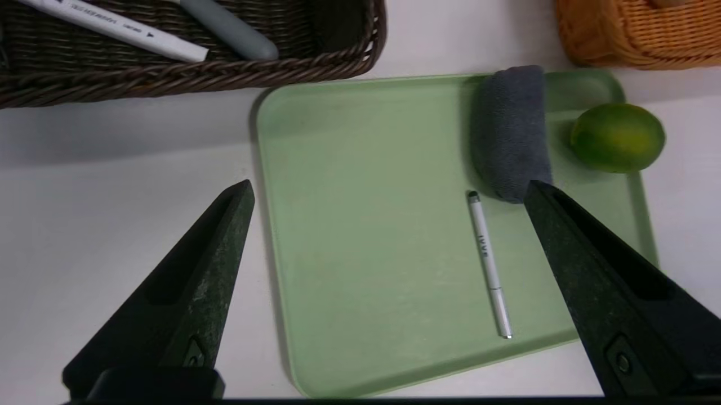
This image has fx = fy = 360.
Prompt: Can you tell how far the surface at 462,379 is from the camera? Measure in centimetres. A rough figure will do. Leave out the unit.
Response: 33

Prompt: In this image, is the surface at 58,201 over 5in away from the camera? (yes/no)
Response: yes

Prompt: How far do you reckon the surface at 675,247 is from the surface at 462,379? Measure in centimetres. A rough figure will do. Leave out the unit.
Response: 28

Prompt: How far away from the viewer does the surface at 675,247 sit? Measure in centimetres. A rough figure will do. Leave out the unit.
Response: 39

